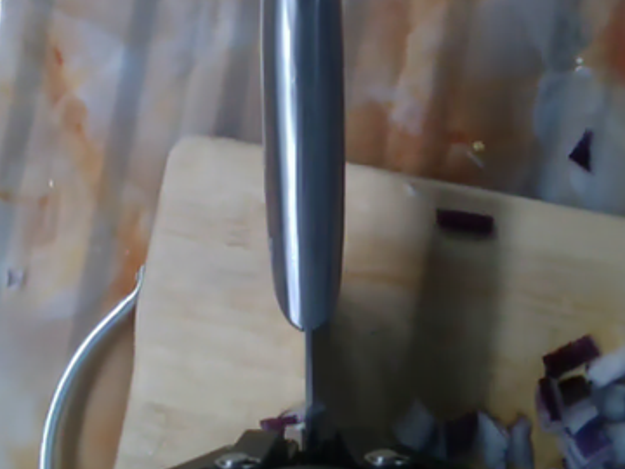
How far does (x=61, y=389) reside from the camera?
29.9cm

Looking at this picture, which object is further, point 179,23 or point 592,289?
point 179,23

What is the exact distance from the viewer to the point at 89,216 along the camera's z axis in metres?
0.302

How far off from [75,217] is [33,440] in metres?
0.086

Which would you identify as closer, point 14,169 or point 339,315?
point 339,315

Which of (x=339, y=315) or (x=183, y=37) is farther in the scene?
(x=183, y=37)

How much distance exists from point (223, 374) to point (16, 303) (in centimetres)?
8.8

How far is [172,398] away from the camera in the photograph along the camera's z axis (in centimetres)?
28.1

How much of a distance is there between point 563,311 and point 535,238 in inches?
1.06

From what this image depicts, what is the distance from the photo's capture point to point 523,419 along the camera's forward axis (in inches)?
10.75

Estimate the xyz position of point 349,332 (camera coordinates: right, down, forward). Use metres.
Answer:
(0.013, 0.035, 0.277)

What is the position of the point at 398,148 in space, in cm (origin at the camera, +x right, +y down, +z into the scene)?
(3.2, -3.2, 29.4)

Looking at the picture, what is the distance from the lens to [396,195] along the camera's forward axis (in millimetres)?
276

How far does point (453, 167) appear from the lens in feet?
0.961

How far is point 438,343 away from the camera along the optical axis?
27.5cm

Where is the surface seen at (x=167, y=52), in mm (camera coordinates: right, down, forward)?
(-56, -70, 301)

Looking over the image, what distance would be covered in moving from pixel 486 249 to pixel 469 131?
0.156 feet

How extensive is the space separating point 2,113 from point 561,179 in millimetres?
214

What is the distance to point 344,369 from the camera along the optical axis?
0.277 m

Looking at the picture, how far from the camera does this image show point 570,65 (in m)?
0.290

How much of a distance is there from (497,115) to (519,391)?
0.101m
